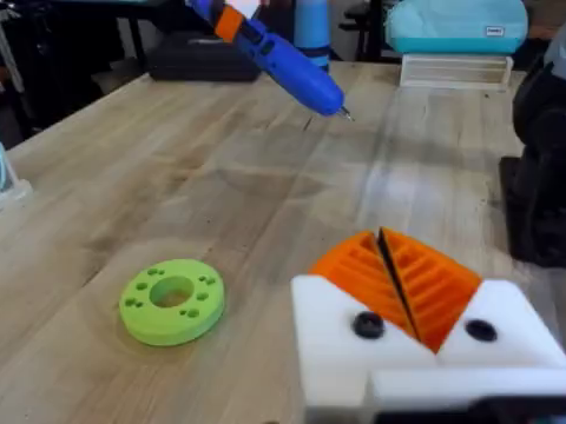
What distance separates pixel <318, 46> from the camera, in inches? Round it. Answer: 34in.
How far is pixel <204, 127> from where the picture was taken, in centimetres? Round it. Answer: 69cm.
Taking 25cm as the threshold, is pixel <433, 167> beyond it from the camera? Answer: Yep.
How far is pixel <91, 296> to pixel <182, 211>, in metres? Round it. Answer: 0.15m.
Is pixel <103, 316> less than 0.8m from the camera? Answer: Yep.
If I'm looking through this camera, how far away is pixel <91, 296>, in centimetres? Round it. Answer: 40cm.
